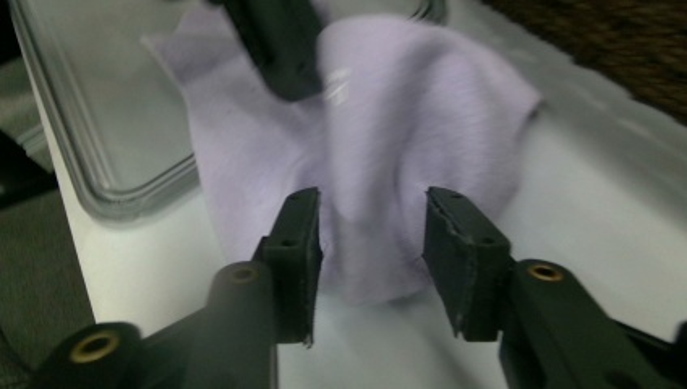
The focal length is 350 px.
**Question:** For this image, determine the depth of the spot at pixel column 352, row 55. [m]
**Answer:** 0.086 metres

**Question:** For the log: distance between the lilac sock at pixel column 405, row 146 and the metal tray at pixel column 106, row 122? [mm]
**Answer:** 165 millimetres

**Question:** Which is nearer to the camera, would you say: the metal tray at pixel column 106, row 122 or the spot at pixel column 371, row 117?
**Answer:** the spot at pixel column 371, row 117

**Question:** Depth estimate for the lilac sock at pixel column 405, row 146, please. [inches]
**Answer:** 3.6 inches

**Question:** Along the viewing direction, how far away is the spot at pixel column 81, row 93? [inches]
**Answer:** 7.6 inches

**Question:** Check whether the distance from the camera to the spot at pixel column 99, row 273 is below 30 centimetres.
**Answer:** yep

